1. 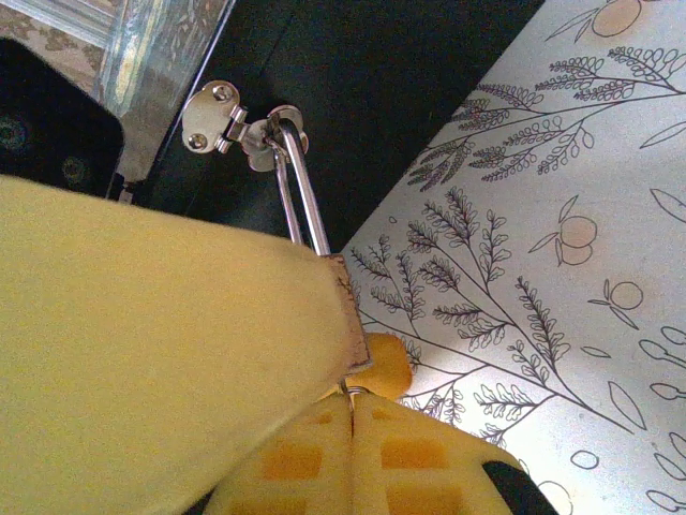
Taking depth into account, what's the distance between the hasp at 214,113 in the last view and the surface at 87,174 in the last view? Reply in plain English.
~4.2 cm
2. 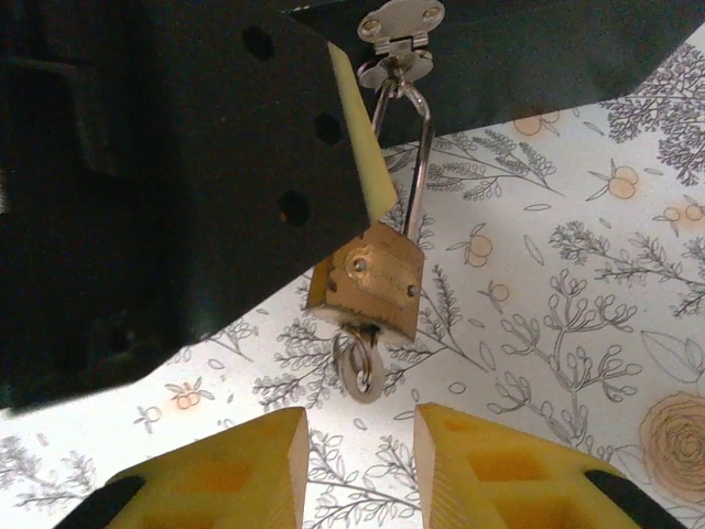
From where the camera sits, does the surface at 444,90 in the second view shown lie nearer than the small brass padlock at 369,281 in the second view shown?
no
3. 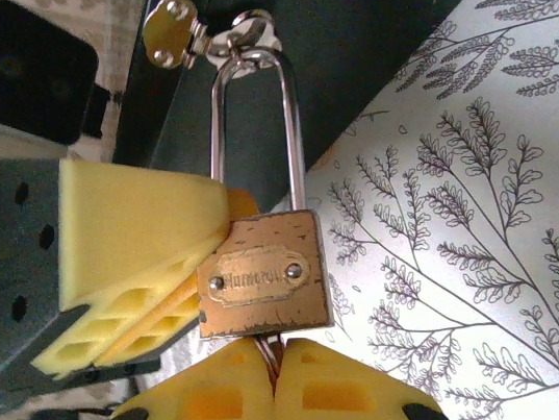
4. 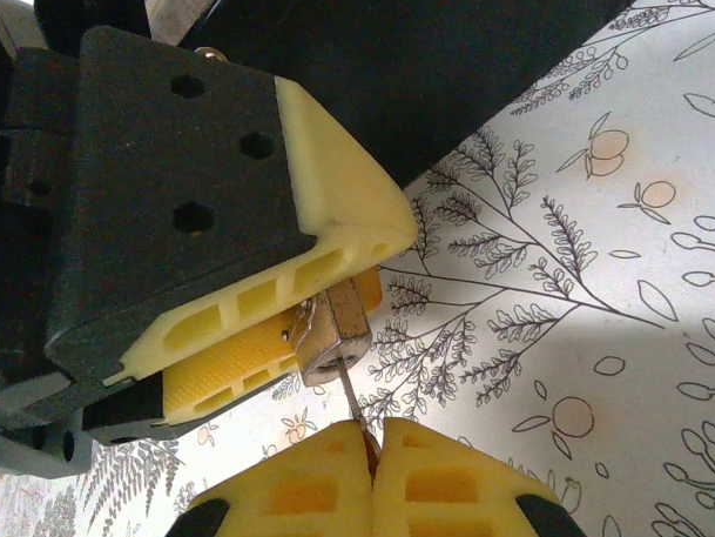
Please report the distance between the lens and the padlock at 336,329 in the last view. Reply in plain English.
Approximately 8.9 cm.
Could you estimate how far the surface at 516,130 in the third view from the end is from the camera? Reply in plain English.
That's 18.8 cm.
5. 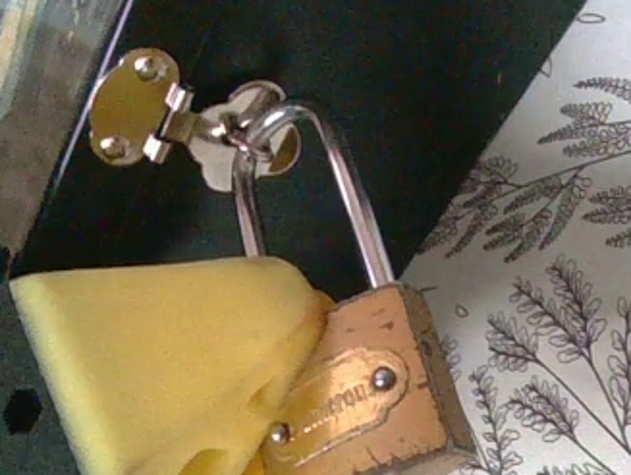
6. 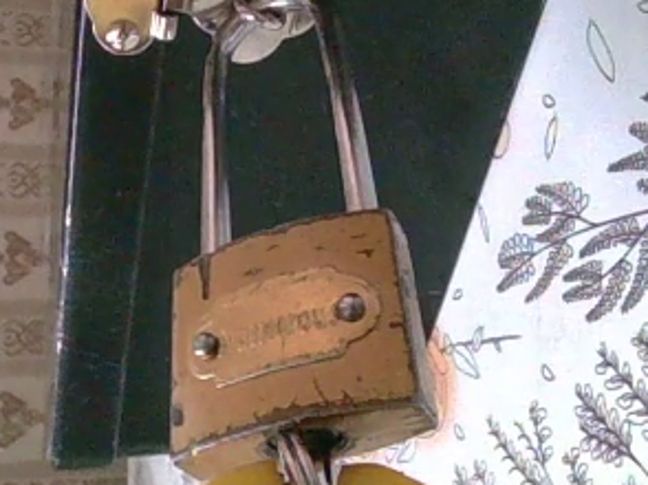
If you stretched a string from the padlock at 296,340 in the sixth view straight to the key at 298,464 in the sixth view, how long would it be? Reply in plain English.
Roughly 1.2 cm.
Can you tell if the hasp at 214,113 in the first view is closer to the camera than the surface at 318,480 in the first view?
no
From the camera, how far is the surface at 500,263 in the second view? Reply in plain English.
Roughly 17.6 cm.
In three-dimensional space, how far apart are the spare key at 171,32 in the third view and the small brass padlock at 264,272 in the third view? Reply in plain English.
Close to 7.8 cm.
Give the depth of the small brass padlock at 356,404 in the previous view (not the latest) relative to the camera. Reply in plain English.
Depth: 10.0 cm.
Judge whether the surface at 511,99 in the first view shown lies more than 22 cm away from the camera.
no
